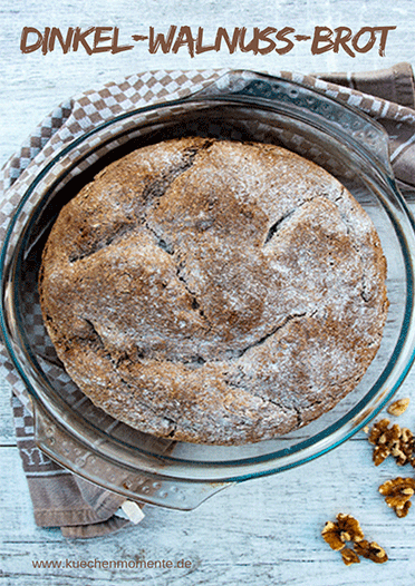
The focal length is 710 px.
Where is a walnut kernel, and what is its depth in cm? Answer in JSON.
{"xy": [341, 531], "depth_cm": 47.9}
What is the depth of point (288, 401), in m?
0.40
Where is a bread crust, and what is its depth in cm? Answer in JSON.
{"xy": [213, 291], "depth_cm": 38.4}
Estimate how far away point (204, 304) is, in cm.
38.5
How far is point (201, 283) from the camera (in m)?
0.38
